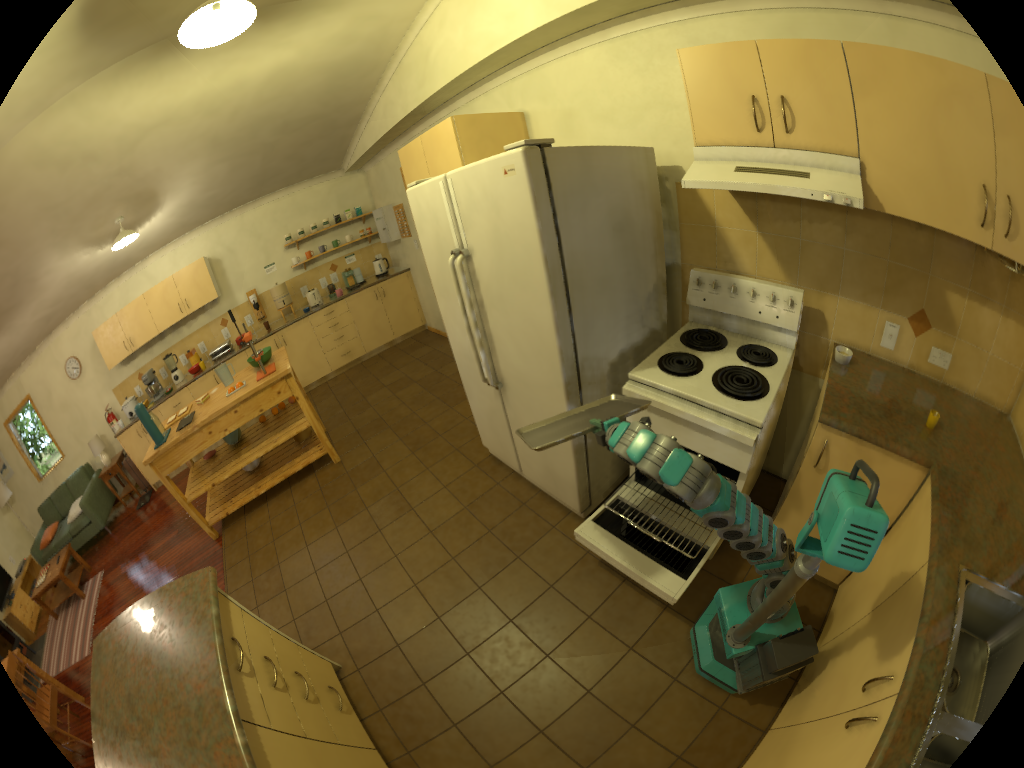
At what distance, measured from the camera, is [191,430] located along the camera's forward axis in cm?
169.5

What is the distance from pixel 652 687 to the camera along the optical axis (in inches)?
36.94

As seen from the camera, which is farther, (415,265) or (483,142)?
(415,265)

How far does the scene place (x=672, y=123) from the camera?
1.177 meters

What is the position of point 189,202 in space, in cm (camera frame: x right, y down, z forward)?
(-319.6, -179.8, 208.3)

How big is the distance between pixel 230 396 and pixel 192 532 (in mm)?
1516

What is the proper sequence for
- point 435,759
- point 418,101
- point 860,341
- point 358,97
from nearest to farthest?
point 435,759
point 860,341
point 418,101
point 358,97

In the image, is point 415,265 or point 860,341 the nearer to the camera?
point 860,341

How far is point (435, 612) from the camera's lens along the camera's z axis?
1.430 meters

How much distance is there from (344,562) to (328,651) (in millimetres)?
581

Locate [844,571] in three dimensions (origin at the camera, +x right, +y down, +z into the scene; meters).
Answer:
(1.412, 0.796, 0.851)

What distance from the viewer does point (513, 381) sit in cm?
153.9

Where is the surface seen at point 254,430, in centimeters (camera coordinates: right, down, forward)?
(-223.0, 40.3, 245.5)

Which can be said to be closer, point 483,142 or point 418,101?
point 483,142

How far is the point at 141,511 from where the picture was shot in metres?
2.309

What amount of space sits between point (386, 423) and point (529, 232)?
2379 mm

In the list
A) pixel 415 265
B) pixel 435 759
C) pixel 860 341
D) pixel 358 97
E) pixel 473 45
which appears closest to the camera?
pixel 435 759

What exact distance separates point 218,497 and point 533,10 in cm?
400.7

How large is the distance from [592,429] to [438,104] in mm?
2662

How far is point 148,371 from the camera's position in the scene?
8.249 ft

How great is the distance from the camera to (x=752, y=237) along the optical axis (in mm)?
1197

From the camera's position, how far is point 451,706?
3.316 feet

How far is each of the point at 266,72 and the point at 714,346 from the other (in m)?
3.066
